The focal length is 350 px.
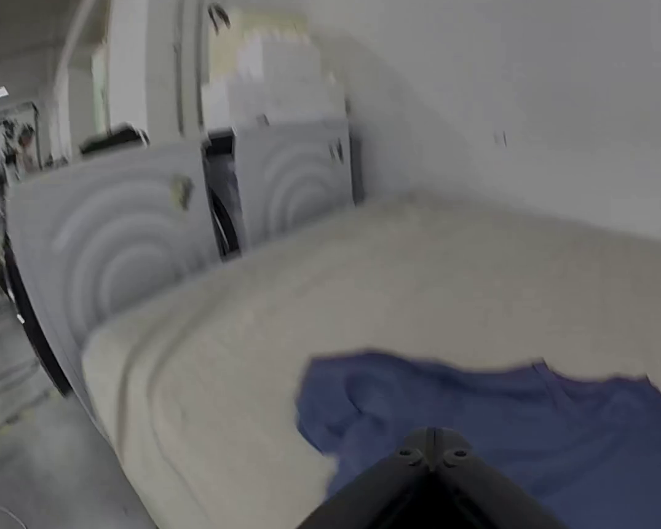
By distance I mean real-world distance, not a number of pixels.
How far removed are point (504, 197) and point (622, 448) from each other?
1062 mm

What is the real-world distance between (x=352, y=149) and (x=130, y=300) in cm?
111.5

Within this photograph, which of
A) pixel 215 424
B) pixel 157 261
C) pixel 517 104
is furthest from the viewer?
pixel 517 104

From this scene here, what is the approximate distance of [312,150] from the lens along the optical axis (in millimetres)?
1232

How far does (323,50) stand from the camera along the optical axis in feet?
4.84

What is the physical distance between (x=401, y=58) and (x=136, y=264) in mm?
1179

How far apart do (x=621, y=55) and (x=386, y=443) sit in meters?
1.24

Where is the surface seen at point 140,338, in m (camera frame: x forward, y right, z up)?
(0.609, -0.370, -0.130)

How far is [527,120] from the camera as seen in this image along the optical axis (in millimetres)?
988

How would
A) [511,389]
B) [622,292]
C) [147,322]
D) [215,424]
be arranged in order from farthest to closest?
[147,322] → [622,292] → [215,424] → [511,389]

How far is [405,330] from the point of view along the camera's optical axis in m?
0.51

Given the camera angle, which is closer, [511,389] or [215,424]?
[511,389]

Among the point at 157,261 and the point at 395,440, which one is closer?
the point at 395,440

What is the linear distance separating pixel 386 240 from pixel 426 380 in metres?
0.52

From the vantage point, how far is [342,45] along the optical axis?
4.581ft

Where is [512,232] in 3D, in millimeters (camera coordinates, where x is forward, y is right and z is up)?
(850, 487, 93)

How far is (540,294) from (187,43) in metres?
1.95

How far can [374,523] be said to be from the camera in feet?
0.20

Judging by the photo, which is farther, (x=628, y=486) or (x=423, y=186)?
(x=423, y=186)

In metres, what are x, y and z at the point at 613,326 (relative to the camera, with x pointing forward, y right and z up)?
(0.407, 0.432, -0.098)

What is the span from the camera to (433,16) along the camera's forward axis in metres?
1.08

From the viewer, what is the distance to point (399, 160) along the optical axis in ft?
4.58

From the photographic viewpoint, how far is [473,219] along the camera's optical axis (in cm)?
97.6
